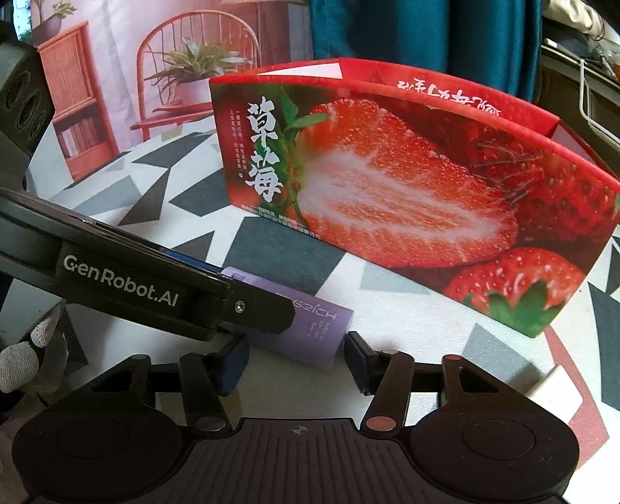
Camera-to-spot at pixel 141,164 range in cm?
38.7 centimeters.
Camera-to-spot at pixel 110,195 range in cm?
32.7 centimeters.
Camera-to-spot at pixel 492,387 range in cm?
6.2 centimeters.
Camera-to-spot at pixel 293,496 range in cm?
3.8 centimeters.
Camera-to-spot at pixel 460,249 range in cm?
15.9 centimeters.
